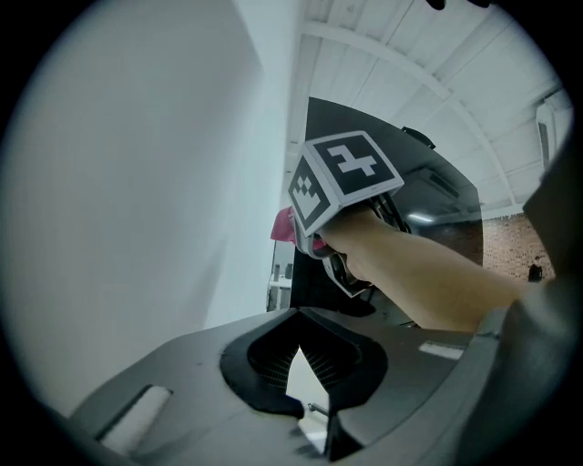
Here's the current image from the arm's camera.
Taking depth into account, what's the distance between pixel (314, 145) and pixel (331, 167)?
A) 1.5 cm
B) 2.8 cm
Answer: B) 2.8 cm
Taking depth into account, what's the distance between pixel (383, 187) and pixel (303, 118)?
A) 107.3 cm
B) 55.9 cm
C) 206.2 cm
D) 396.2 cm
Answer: C) 206.2 cm
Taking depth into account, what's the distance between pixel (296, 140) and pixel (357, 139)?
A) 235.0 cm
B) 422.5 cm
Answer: A) 235.0 cm
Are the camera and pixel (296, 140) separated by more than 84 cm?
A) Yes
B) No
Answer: A) Yes
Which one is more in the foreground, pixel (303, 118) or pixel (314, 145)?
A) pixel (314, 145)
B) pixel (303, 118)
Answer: A) pixel (314, 145)
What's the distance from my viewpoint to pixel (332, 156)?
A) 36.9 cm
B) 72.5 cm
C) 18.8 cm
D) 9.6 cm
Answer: D) 9.6 cm
